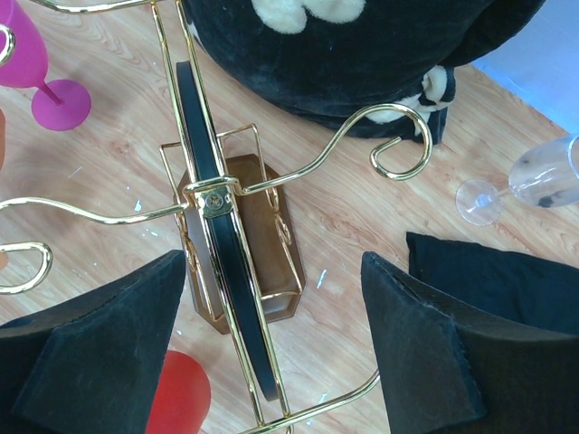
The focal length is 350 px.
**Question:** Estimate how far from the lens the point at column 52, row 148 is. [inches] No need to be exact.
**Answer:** 18 inches.

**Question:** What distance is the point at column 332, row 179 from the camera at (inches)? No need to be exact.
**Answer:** 19 inches.

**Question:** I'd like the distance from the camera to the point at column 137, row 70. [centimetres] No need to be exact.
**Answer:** 49 centimetres.

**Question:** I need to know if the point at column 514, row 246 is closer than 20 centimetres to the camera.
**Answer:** No.

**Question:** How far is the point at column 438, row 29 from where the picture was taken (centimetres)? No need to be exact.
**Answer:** 28 centimetres.

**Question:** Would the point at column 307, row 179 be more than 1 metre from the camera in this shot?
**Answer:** No.

